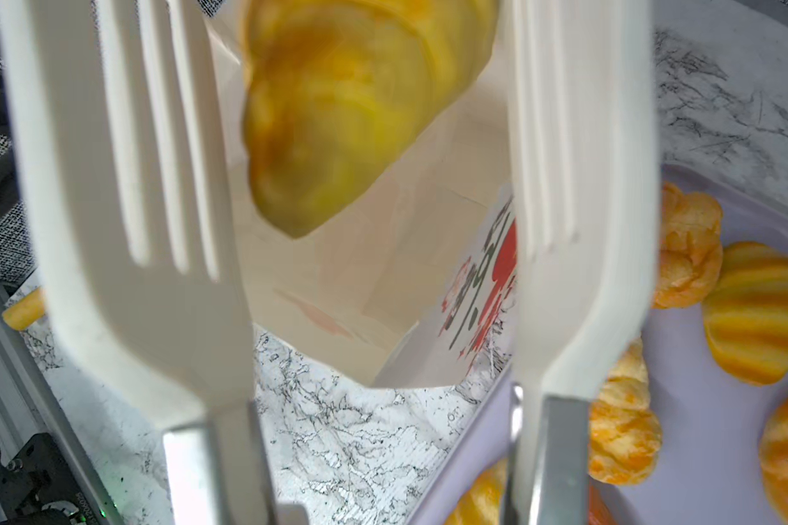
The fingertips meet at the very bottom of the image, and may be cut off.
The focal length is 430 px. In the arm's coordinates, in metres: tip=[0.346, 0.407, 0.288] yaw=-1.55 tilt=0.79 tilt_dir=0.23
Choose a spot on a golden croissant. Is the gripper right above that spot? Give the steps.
Golden croissant: at (359, 63)
Going straight down, the gripper lands at: (471, 442)
Gap right in the image: about -0.004 m
Gap up in the image: about 0.089 m
Image right, in the arm's axes = (cos(yaw), sin(yaw)) = (cos(-1.55), sin(-1.55)) = (0.021, -1.000)
Image up, in the arm's axes = (-sin(yaw), cos(yaw)) = (1.000, 0.021)
Move = gap right * image right + gap up * image up = -0.004 * (0.021, -1.000) + 0.089 * (1.000, 0.021) = (0.089, 0.006) m
Target = tip + move = (0.346, 0.407) + (0.089, 0.006) = (0.435, 0.413) m
Distance to move = sqrt(0.089^2 + 0.006^2) = 0.089 m
Lined up (within 0.02 m)? 0.089 >= 0.02, so no
